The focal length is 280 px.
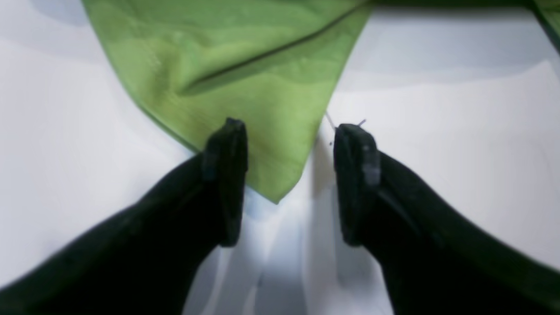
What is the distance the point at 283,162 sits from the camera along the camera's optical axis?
0.142 meters

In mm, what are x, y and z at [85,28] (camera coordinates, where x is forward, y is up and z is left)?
(155, 68, 102)

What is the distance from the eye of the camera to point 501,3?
0.166 metres

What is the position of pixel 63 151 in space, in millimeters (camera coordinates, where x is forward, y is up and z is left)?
(148, 3, 110)

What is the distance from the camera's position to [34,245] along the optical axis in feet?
0.467

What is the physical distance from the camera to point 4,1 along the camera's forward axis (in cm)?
15.6

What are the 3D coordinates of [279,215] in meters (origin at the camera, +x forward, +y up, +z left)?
(0.147, -0.030, 0.000)

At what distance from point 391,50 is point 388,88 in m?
0.023

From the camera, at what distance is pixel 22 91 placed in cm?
15.0

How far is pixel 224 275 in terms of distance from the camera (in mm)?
142

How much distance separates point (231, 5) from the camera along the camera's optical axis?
14.7 cm

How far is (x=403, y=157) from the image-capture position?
153 mm

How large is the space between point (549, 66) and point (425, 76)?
0.268ft

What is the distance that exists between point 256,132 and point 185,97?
0.039 meters

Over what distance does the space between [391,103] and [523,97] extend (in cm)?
8.2

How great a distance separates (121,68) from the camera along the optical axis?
0.139 metres

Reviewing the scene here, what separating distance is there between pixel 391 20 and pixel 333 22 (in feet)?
0.119
